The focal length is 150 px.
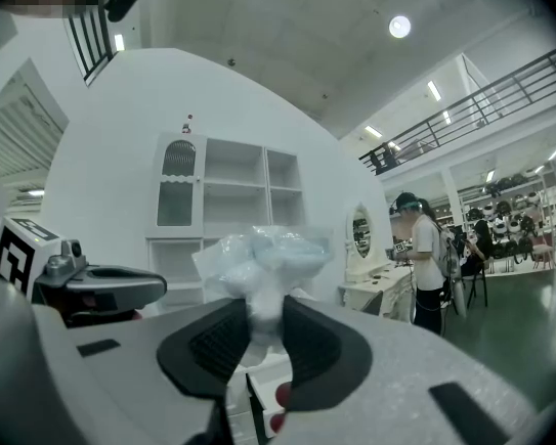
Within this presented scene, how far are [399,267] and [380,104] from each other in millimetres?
4435

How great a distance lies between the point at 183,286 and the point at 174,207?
1.389 ft

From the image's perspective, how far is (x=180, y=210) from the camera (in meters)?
0.707

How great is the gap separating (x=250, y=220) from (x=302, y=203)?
0.402 m

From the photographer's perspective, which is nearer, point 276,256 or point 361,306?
point 276,256

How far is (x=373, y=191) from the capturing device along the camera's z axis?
211.3 centimetres

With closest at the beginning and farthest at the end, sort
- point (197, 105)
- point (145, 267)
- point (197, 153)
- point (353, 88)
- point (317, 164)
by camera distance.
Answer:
point (145, 267) → point (197, 153) → point (197, 105) → point (317, 164) → point (353, 88)

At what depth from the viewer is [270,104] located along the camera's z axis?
1.427 metres

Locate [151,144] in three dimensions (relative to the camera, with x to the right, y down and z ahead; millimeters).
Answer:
(-815, -508, 745)

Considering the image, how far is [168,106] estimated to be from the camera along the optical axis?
2.745 feet

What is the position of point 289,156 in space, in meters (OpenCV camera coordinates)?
(0.092, -0.513, 1.134)

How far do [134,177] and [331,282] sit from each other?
1764mm

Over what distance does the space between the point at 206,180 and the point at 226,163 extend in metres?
0.372

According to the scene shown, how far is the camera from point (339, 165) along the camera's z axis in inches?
70.17

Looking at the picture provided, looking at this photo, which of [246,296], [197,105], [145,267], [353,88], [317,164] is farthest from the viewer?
[353,88]

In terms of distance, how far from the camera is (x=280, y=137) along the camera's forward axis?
4.492ft

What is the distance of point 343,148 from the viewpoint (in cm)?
193.6

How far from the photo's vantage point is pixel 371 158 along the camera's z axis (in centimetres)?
416.3

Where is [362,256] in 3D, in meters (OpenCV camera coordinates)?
(1.011, 0.400, 1.709)

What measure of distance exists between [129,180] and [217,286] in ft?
3.395

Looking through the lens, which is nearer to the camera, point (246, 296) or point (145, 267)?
point (246, 296)

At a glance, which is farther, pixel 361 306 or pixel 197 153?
pixel 361 306

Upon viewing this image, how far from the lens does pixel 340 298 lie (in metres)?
1.449
